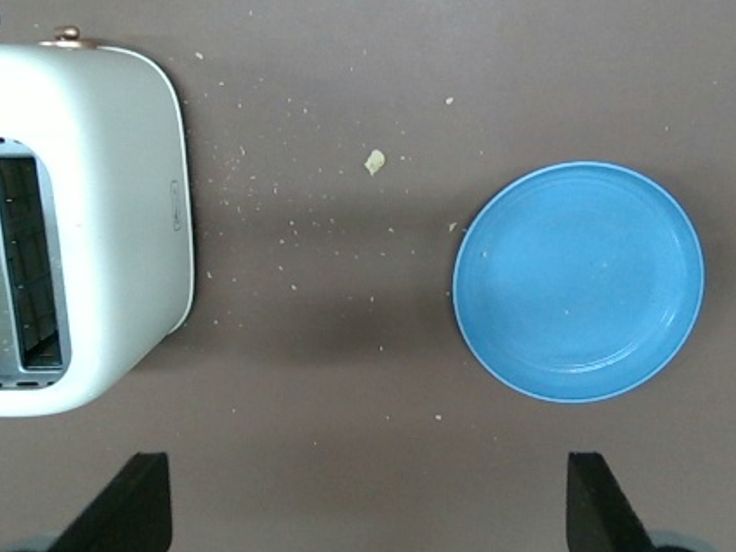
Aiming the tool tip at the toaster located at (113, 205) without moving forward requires 16.9 centimetres left and 4.5 centimetres up.
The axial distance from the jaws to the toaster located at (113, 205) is 24.1 centimetres.
